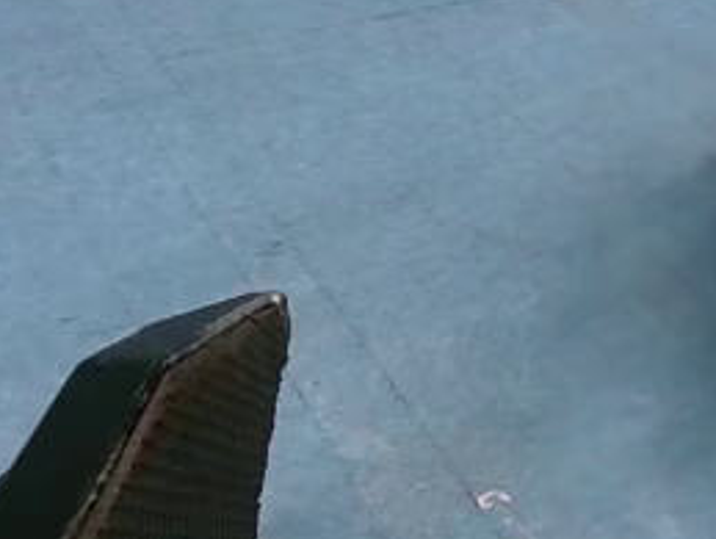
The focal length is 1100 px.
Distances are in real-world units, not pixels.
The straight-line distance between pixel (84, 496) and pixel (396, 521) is 61 mm.
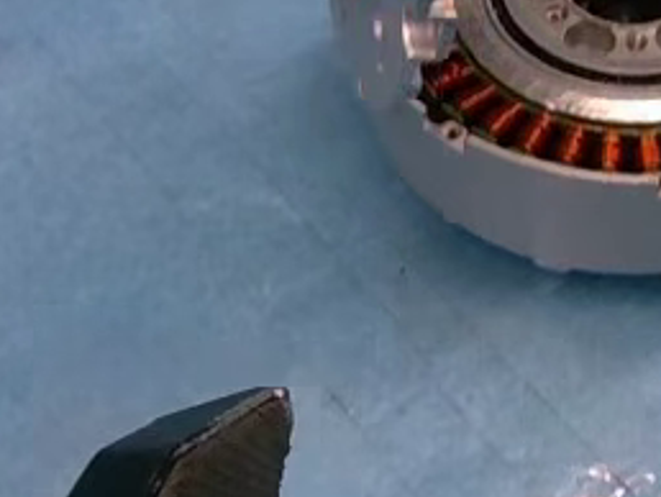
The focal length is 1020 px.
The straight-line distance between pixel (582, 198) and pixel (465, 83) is 30 mm.
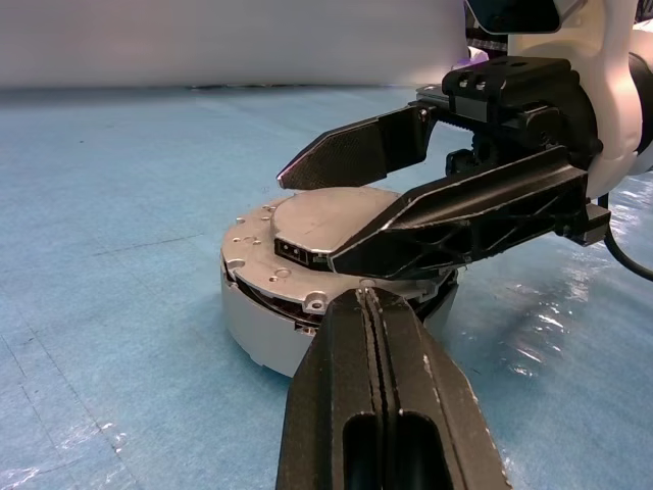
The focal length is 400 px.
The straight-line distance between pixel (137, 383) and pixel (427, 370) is 106 mm.
